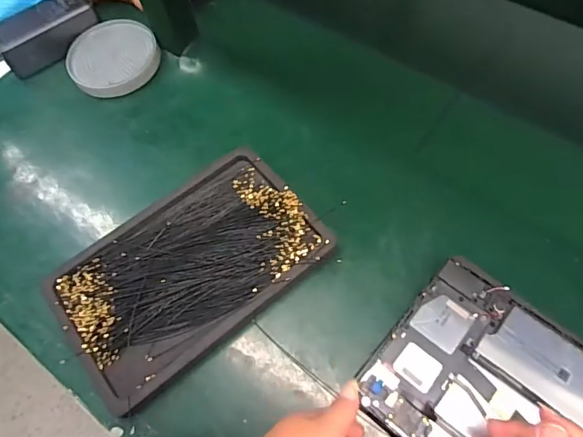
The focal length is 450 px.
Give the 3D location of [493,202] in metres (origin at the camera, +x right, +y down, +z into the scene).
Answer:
(0.205, -0.017, 0.453)

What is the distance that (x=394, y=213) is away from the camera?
45.4cm

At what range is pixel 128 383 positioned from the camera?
378mm

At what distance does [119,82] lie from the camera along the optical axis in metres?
0.54

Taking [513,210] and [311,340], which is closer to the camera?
[311,340]

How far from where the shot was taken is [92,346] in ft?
1.27

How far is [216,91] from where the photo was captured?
0.54 m

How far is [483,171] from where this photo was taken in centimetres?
46.6

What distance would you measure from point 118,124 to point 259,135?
6.61 inches

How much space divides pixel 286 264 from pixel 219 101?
0.740 feet

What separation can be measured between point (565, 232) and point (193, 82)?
443mm

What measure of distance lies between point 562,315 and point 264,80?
0.39m

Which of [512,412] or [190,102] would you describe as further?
[190,102]

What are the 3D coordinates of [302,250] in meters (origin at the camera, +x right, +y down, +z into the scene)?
(0.011, 0.031, 0.427)

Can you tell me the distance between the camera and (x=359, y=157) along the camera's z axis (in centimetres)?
48.0

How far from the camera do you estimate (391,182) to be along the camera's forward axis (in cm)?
46.6

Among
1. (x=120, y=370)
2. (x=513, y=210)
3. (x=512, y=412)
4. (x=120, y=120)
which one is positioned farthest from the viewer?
(x=120, y=120)

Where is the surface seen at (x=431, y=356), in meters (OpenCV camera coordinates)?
(0.115, 0.114, 0.368)

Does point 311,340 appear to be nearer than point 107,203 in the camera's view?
Yes

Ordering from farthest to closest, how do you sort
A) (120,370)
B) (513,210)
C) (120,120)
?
(120,120) > (513,210) > (120,370)

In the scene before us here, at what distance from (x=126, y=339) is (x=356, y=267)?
0.22 meters

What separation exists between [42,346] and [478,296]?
1.298 feet

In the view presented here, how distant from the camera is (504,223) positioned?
0.44 metres
